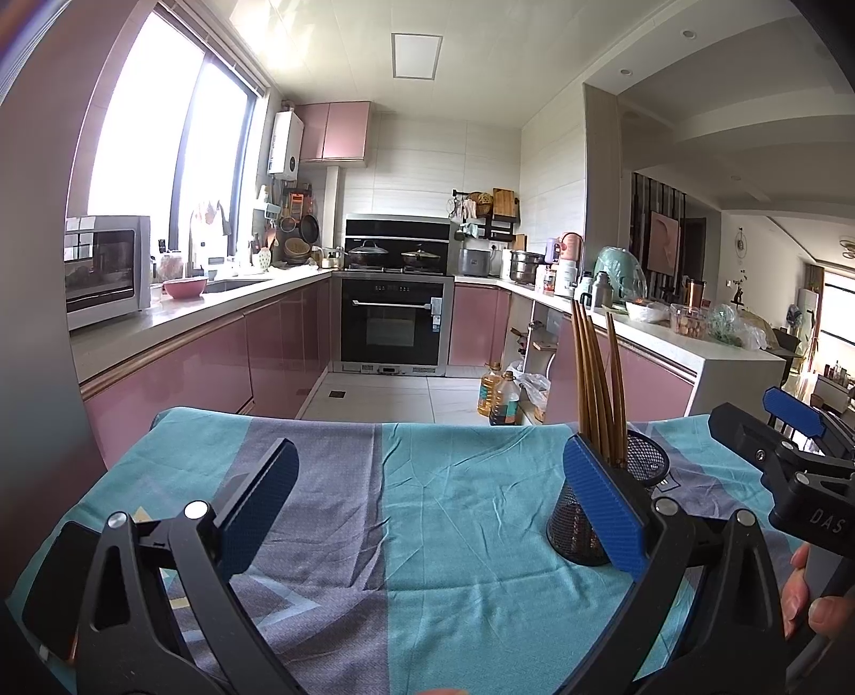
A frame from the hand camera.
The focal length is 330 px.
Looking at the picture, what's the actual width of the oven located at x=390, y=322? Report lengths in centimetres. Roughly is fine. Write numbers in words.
Eighty-nine centimetres.
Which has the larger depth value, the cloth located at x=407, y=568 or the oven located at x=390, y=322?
The oven.
